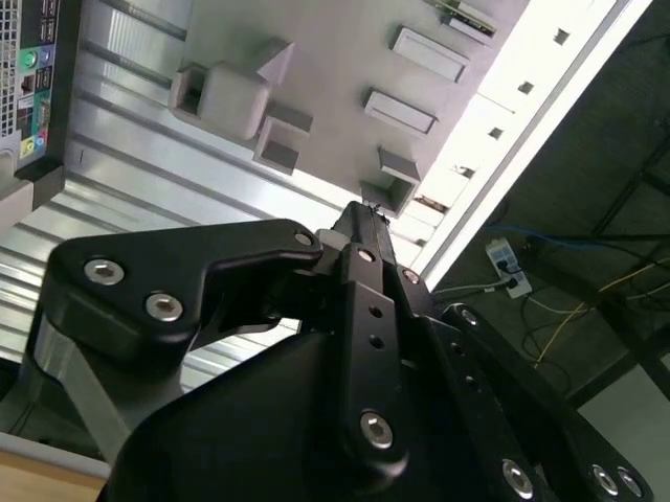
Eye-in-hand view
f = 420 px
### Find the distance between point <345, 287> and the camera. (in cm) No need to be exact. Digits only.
10

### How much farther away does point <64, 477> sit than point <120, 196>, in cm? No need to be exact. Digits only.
48

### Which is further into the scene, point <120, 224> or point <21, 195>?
point <120, 224>

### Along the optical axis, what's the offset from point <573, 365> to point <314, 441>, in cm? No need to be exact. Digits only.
-153

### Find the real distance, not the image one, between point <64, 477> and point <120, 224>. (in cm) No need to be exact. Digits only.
77

